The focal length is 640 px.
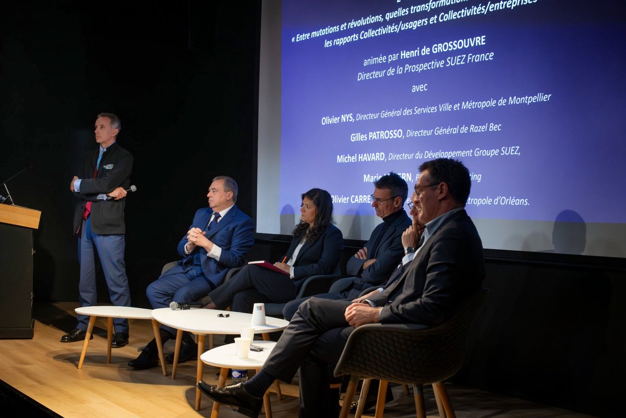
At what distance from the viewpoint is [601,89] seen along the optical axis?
351 centimetres

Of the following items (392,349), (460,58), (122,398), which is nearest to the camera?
(392,349)

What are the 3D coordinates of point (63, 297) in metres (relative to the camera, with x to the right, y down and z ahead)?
(-2.67, 0.94, 6.89)

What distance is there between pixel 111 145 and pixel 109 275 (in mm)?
1021

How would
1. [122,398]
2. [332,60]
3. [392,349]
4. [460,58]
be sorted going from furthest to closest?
[332,60] > [460,58] > [122,398] > [392,349]

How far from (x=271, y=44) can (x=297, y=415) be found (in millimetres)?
3506

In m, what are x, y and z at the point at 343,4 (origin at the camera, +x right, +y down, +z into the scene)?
(0.24, -1.59, 5.04)

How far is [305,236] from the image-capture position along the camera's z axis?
15.1 ft

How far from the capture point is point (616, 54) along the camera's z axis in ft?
11.4

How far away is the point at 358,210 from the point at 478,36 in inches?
60.2

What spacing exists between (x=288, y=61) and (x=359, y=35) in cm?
83

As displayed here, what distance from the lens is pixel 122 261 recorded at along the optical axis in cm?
499

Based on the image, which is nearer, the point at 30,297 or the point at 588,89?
the point at 588,89

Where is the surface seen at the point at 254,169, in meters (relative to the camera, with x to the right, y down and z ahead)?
(-0.53, -0.36, 5.81)

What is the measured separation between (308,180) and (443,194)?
265 cm

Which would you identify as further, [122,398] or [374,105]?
[374,105]

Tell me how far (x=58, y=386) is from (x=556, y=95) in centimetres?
328

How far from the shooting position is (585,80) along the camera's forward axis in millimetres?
3582

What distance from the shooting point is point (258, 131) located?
5801mm

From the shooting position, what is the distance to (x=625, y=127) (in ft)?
11.2

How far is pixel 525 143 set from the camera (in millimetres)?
3832

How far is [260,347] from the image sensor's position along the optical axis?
10.6ft
